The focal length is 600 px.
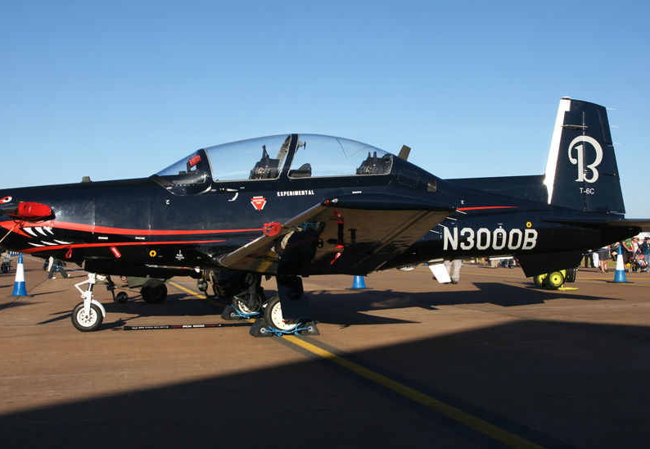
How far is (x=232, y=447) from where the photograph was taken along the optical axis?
351cm

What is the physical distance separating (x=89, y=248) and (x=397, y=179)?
4.23m

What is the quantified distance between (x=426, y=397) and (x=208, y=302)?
9.13 meters

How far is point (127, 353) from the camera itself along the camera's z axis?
6.79m

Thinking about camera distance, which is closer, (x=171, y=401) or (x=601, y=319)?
(x=171, y=401)

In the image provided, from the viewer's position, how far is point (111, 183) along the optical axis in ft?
26.7

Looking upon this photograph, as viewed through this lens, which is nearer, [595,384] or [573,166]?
[595,384]

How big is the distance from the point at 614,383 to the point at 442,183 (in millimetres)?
4371

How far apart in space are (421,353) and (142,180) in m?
4.48

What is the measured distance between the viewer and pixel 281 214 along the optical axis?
7963mm

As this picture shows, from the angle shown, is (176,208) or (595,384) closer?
(595,384)

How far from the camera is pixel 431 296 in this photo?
1384 centimetres

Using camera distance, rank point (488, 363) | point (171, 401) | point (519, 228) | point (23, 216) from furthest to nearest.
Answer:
point (519, 228), point (23, 216), point (488, 363), point (171, 401)

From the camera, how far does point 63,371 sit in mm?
5818

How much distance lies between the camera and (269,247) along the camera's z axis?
23.7ft

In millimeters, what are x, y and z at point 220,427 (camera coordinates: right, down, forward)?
(-685, 1331, 3934)

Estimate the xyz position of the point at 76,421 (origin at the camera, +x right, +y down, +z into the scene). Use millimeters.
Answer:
(-1697, 1345, 4113)

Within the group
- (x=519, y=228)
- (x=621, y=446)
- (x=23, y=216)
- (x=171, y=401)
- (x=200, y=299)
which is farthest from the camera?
(x=200, y=299)

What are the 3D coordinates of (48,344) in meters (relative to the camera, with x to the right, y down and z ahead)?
(-3.43, 1.49, 7.49)

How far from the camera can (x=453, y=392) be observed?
15.7ft

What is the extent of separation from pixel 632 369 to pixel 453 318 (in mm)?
4174

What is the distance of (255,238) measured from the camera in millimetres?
8006

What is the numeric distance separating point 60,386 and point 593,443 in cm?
422
